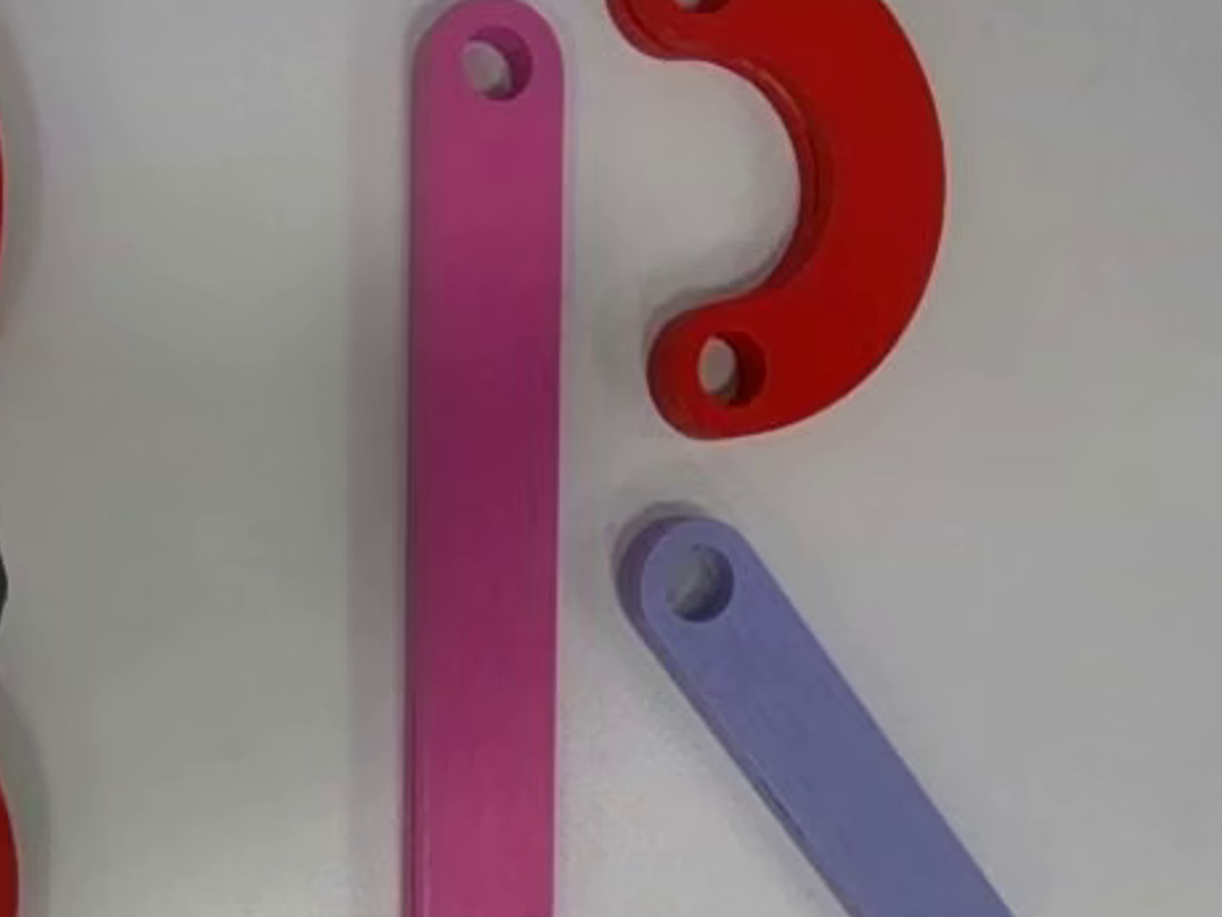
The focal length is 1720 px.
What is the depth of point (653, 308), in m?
0.229
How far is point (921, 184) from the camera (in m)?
0.234
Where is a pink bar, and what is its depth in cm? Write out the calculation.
Location: (483, 173)
Opposite edges: (409, 509), (558, 510)
Apparent size = sqrt((558 - 409)**2 + (510 - 509)**2) = 149 px
True size ~ 1.9 cm
Depth = focal length * true size / apparent size = 1720 * 1.9 / 149 = 21.9 cm
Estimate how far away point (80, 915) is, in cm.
20.7
